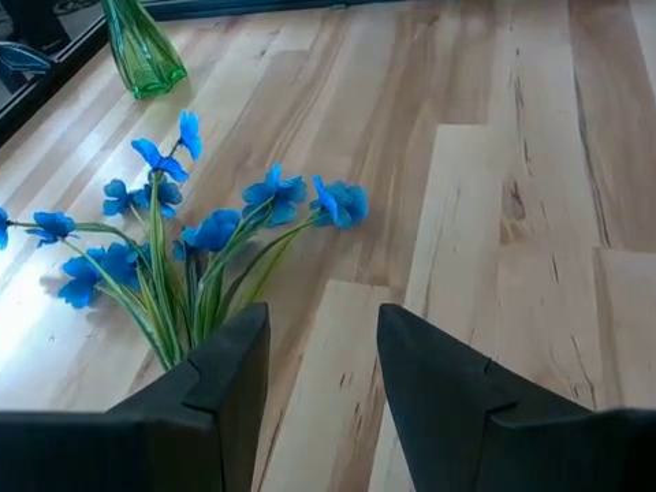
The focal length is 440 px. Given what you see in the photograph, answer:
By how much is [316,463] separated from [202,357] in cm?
14.2

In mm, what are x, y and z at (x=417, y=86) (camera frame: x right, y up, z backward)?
(71, 128, -363)

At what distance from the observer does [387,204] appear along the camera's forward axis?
0.933ft

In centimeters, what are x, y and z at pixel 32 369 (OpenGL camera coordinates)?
(-17.4, -7.3, -24.4)

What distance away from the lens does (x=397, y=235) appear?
267 mm

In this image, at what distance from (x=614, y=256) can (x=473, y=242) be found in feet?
0.22

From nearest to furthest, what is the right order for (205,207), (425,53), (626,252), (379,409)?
(379,409)
(626,252)
(205,207)
(425,53)

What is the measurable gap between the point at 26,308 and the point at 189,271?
0.395ft

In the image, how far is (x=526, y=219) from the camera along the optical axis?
10.29 inches

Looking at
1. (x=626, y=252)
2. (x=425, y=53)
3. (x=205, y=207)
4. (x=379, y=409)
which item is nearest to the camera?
(x=379, y=409)

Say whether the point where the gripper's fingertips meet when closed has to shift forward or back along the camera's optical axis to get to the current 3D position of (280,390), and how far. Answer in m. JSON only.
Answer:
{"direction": "forward", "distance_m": 0.106}

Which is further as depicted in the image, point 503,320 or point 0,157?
point 0,157

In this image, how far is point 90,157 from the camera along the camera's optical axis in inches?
14.75

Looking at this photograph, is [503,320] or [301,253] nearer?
[503,320]

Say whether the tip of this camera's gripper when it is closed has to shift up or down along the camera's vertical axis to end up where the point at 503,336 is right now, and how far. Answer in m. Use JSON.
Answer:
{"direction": "down", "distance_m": 0.023}

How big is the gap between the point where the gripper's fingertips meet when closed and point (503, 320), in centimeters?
14.3

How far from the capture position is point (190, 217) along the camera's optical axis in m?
0.30

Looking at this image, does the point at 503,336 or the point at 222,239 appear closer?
the point at 503,336

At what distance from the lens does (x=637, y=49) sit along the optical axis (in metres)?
0.35

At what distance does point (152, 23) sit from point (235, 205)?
22.6 cm

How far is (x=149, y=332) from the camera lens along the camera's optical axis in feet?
0.76

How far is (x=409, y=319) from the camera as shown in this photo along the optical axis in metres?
0.10

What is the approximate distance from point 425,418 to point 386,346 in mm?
22

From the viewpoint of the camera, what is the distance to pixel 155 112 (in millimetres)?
404

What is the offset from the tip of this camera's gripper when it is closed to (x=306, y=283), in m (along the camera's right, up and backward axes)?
(-0.013, -0.001, -0.145)

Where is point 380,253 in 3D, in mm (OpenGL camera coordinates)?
(30, -4, -260)

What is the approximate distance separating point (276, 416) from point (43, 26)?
347.4cm
